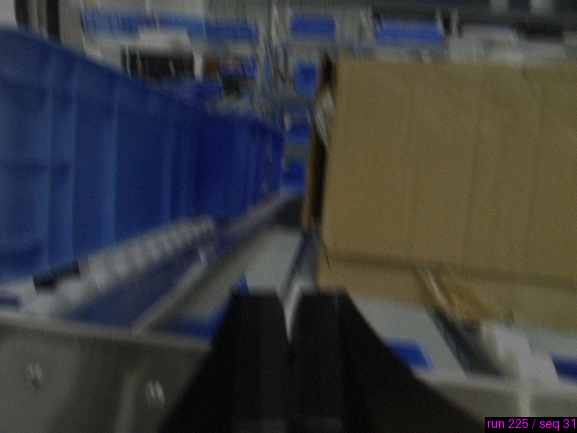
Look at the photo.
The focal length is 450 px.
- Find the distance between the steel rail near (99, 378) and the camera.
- It's about 20.5 cm away.
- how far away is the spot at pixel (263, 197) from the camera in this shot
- Its depth is about 84.3 cm.
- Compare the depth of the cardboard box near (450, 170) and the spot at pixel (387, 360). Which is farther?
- The cardboard box near (450, 170).
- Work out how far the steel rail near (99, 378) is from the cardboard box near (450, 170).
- Around 27.1 cm, point to point.
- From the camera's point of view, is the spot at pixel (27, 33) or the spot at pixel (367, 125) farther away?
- The spot at pixel (367, 125) is the more distant one.
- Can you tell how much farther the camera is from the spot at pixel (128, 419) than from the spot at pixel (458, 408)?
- Around 13.5 cm, I think.
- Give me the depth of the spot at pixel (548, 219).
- That's 33.1 cm.
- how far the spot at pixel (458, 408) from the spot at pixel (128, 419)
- Just about 18.0 cm.
